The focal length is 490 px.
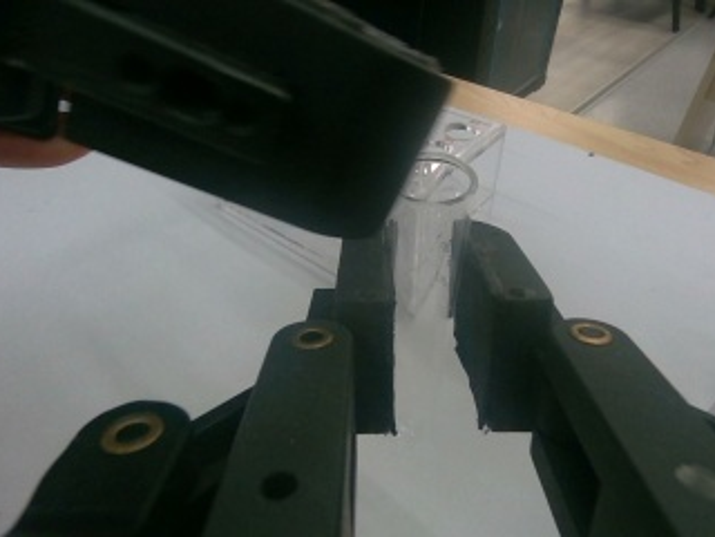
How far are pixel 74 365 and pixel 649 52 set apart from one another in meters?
2.98

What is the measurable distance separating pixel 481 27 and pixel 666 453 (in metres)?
1.52

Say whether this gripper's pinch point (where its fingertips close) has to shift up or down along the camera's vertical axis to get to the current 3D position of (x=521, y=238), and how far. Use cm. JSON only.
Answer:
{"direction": "up", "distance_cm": 2.5}

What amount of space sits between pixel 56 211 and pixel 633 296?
34.8 centimetres

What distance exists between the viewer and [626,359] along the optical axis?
0.211ft

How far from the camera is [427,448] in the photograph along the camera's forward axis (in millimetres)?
193

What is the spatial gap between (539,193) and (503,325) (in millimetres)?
274

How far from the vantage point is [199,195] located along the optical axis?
329 mm

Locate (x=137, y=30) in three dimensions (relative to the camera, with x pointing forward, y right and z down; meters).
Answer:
(0.044, -0.019, -0.021)

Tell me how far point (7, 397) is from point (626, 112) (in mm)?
2208

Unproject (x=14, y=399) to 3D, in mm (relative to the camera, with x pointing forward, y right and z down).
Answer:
(217, -147, 56)

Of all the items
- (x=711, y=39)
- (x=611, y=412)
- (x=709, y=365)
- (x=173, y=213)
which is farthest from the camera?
(x=711, y=39)

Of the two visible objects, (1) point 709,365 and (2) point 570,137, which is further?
(2) point 570,137

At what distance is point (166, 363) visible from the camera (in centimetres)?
22.9

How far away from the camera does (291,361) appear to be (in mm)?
66

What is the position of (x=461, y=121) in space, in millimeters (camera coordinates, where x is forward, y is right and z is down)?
(246, 53, -75)

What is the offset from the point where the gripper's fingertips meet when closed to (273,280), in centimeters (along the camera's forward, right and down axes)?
(15.6, -6.1, 0.0)

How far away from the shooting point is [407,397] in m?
0.21

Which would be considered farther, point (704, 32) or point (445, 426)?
point (704, 32)

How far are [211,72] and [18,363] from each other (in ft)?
0.79

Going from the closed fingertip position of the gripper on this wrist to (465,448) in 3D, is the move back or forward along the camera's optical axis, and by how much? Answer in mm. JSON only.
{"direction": "forward", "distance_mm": 81}

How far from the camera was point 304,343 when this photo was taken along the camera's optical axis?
0.241ft

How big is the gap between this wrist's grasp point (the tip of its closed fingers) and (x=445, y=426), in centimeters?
10.9

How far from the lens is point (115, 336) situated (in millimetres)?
241

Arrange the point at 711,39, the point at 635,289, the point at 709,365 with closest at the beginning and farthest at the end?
the point at 709,365 → the point at 635,289 → the point at 711,39

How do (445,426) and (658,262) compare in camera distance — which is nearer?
(445,426)

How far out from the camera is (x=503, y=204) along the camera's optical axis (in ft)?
1.03
